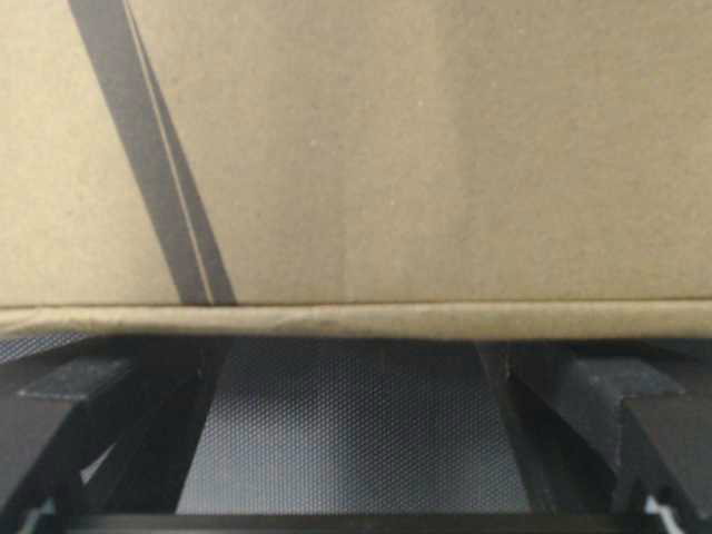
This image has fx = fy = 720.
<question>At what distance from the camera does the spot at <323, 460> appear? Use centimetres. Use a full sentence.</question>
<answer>Relative to the camera, the spot at <323, 460> sits at a depth of 18.0 centimetres.</answer>
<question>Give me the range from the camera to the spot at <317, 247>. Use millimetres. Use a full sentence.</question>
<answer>The distance from the camera to the spot at <317, 247> is 89 millimetres.</answer>
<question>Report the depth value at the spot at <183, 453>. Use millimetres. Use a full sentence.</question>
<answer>Relative to the camera, the spot at <183, 453> sits at a depth of 126 millimetres.</answer>
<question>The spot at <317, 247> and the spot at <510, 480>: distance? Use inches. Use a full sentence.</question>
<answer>The Euclidean distance from the spot at <317, 247> to the spot at <510, 480> measures 4.4 inches.</answer>
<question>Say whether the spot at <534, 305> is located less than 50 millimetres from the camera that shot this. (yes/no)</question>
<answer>No.</answer>
